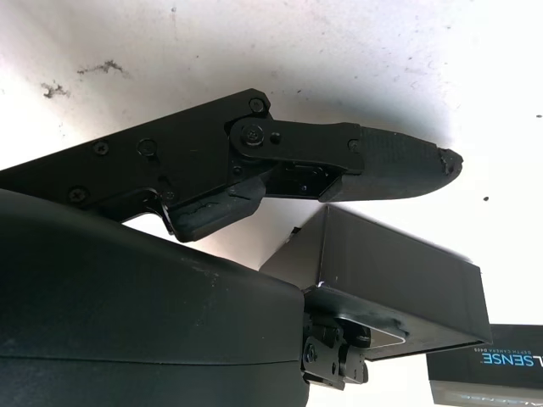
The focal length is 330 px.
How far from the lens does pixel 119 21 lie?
0.339 feet

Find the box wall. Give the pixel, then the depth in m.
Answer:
(399, 281), 0.135 m

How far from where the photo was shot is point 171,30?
0.101 meters

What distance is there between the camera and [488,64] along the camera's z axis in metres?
0.091

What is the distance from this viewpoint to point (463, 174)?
12.1 centimetres

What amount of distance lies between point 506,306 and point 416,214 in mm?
106

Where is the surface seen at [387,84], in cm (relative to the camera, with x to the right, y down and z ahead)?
(3.3, -3.6, 10.1)

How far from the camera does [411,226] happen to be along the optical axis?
5.84 inches

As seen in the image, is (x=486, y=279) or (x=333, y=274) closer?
(x=333, y=274)

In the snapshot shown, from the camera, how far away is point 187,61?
0.108 meters

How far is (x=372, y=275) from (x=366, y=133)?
0.216 ft

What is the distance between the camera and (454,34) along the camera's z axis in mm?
87

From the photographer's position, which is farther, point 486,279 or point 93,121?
point 486,279

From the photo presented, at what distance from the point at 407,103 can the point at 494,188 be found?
52mm

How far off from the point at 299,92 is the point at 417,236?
0.088 m

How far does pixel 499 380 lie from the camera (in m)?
0.209

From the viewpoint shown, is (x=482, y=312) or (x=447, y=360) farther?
(x=447, y=360)

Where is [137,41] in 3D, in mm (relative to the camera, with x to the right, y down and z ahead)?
(-46, -53, 107)
